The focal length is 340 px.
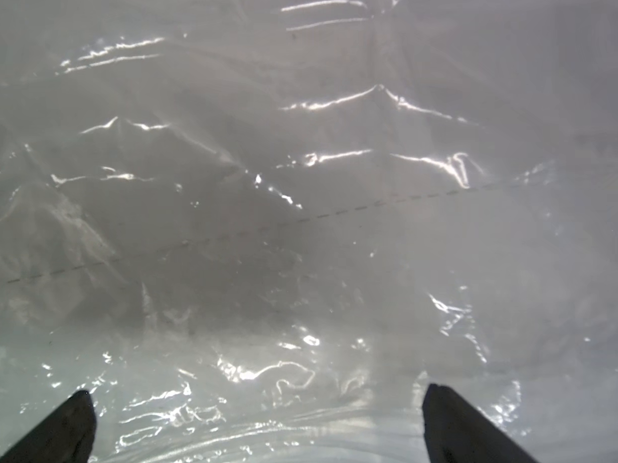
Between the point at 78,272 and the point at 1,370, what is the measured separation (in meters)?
0.051

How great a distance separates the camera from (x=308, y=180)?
144 mm

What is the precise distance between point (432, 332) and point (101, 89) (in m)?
0.173

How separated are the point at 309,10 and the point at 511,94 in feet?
0.308

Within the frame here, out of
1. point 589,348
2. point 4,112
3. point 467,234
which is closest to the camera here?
point 4,112

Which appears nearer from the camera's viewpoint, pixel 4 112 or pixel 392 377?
pixel 4 112

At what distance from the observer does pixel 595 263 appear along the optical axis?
0.176 m

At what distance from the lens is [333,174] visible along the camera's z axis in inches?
5.72

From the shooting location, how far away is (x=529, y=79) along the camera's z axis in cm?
15.7

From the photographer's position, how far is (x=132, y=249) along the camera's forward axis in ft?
0.436

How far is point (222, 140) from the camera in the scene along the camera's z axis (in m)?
0.134

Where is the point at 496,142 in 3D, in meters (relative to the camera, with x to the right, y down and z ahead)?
(0.080, -0.037, 0.158)

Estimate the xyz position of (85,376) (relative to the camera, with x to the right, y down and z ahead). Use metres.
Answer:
(-0.096, 0.058, 0.136)

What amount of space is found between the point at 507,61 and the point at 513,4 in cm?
2.2

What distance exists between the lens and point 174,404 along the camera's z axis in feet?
0.477

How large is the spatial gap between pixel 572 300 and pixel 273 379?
14.3 cm

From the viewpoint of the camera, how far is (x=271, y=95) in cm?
13.5

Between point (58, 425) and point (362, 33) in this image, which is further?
point (362, 33)

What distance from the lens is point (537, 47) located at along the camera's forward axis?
156 mm

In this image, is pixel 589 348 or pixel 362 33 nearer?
pixel 362 33

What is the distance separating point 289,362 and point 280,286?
0.108 feet

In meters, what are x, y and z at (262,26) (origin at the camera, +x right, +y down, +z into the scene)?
(-0.019, -0.077, 0.131)

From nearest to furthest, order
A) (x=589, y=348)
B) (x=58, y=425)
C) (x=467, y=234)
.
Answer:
(x=58, y=425), (x=467, y=234), (x=589, y=348)
